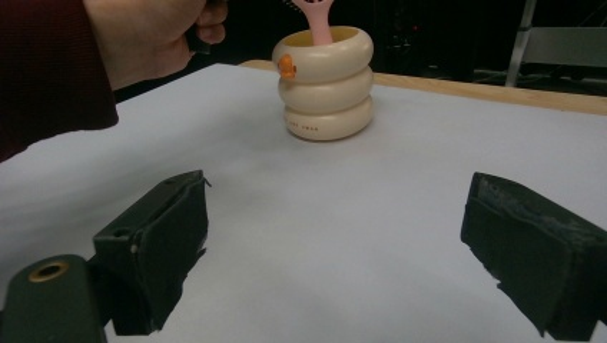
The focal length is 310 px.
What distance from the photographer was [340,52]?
284 millimetres

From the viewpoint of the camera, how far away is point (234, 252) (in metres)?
0.23

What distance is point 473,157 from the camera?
0.28 meters

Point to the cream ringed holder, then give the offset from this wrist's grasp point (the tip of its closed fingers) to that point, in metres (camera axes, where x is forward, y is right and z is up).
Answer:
(325,85), offset (0.185, 0.013, 0.089)

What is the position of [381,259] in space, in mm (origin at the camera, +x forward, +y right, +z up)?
(203, 51, -58)

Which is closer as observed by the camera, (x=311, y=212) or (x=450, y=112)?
(x=311, y=212)

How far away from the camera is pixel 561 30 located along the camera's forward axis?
1.26m

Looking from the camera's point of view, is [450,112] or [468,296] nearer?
[468,296]

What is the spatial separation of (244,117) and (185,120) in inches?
3.55

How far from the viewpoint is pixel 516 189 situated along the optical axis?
0.248 feet

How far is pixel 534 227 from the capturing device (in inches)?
2.56

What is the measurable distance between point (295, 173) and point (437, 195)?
4.92 inches

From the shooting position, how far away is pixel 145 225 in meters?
0.07

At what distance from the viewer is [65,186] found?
0.34 m

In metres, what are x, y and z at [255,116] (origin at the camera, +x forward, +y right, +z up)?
(0.418, -0.064, 0.073)

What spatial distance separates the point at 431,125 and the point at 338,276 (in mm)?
214

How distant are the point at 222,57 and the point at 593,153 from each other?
2.530ft

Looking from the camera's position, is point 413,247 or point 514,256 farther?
point 413,247
